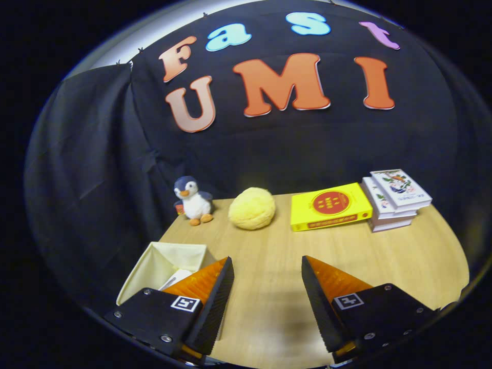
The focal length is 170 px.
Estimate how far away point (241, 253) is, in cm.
48.3
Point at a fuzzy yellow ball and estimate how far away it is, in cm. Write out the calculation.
Location: (251, 208)
Edge pixels: (229, 205), (274, 212)
Span in pixels = √((274 - 229)² + (212 - 205)²) = 46 px
Actual span ≈ 15.8 cm
Depth = focal length × actual span / span in pixels = 170 × 15.8 / 46 = 58.4 cm
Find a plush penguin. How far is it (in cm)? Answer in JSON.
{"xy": [193, 200], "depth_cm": 65.7}
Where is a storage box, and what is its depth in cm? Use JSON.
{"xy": [163, 264], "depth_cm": 35.6}
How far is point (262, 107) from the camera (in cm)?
64.2
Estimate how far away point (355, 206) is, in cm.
48.0
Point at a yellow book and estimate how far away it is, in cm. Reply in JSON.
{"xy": [330, 206], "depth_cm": 52.0}
